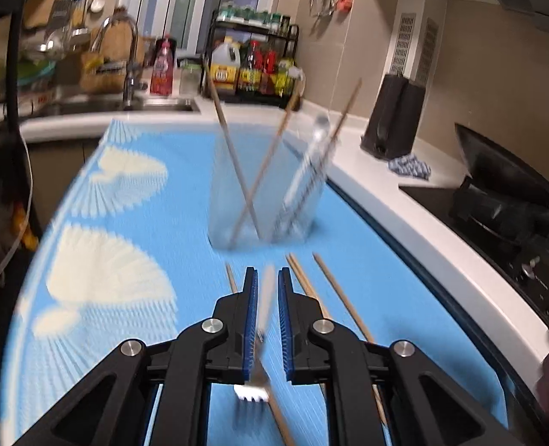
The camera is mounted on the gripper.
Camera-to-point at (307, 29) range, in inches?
approx. 37.2 in
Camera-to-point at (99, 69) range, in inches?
approx. 28.4 in
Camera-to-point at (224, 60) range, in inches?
approx. 36.2 in
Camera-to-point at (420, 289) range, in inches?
approx. 13.0 in
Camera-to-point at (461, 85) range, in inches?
approx. 27.5 in
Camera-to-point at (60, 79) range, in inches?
approx. 29.9 in
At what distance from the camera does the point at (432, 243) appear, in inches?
approx. 13.3 in
